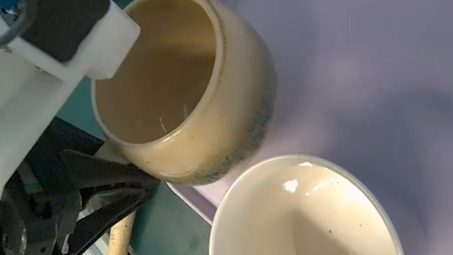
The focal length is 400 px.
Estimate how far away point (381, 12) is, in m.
0.24
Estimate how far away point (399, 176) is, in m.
0.22
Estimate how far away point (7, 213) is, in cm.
15.4
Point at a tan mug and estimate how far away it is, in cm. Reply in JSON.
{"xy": [200, 113], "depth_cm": 18.5}
